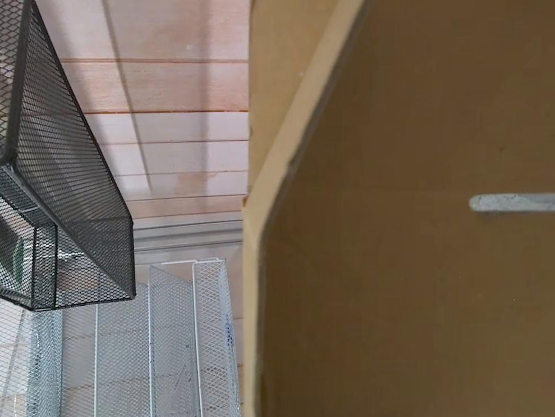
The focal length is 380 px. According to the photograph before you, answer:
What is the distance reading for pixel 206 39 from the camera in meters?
0.331

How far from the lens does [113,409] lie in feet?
1.743

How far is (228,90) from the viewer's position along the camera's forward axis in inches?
15.29

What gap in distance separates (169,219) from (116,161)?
0.585ft

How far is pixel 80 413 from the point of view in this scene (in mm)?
522

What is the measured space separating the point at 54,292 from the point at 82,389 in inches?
7.08

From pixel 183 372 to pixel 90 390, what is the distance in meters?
0.144

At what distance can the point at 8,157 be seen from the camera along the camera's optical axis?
17.5cm

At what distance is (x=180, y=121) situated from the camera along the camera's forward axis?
0.418m

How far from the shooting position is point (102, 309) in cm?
58.0

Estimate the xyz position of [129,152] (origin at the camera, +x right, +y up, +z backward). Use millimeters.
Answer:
(-182, 62, -450)

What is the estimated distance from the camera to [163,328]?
582 millimetres

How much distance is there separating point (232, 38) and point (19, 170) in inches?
8.30

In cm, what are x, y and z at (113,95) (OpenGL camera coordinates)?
(-16.4, 10.3, -37.0)

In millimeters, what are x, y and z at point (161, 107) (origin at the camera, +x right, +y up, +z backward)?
(-123, 97, -395)

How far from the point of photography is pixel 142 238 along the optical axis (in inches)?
24.55
